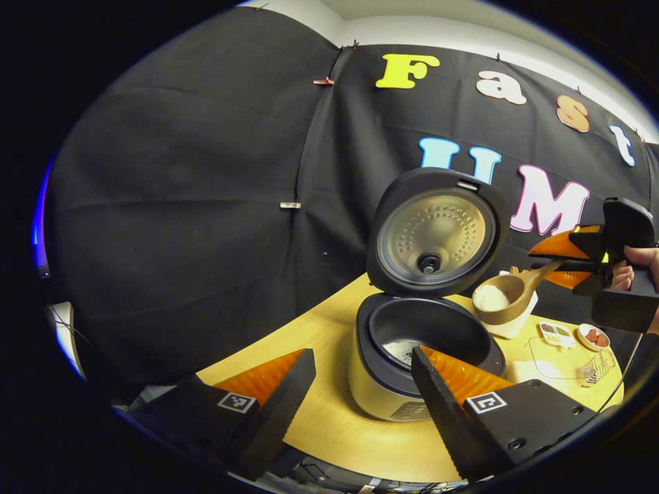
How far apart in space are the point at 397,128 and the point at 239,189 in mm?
712

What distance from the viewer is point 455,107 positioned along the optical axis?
25.51 inches

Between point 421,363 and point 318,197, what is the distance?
3.103 ft

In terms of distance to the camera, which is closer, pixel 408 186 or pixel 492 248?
pixel 408 186

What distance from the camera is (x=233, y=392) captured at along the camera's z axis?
0.249 feet

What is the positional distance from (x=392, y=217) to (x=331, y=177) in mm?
718

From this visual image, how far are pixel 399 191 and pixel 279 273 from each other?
829 millimetres

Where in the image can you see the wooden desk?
(337, 425)

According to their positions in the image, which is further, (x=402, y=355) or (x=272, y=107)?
(x=272, y=107)

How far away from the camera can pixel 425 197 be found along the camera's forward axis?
0.928 feet

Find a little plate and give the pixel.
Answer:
(593, 336)

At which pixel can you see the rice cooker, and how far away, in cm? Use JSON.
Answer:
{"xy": [397, 384], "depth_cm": 19.2}

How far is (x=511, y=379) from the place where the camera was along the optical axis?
0.26 m

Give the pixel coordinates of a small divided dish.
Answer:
(557, 334)

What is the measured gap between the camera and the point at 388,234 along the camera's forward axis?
337 millimetres

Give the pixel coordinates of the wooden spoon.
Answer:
[504,296]

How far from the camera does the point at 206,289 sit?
689mm

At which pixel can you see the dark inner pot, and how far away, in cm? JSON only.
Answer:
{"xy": [432, 328], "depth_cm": 37.0}

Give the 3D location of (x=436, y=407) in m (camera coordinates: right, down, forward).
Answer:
(0.046, 0.087, 0.067)

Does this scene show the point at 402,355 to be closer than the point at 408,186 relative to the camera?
No

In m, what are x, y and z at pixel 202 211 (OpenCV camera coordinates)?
(-0.420, -0.130, 0.623)

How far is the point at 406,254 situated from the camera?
363 mm

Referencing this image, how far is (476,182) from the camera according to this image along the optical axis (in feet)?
0.80
